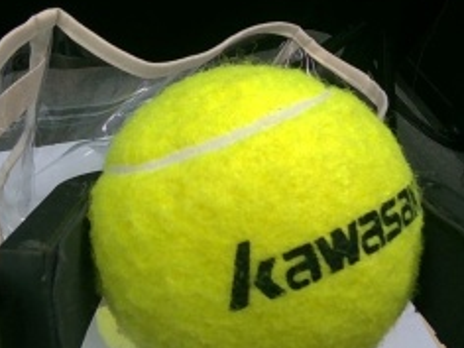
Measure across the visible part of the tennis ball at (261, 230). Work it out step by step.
True size ≈ 6.2 cm
Endpoints: (92, 207), (419, 253)
Size in pixels = √((419 - 92)² + (253 - 207)²) = 330 px
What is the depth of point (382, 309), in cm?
7.4
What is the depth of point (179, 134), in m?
0.072
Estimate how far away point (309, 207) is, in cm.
6.7
